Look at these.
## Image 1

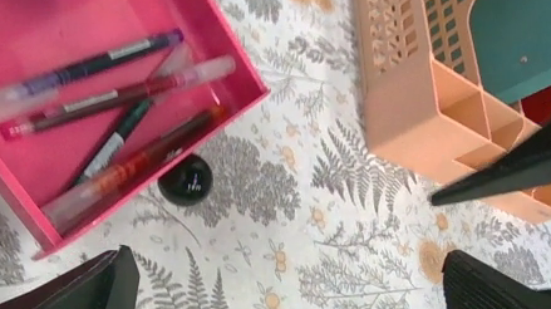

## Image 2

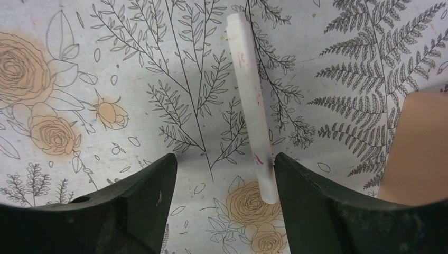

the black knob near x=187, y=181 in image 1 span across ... 3 centimeters.
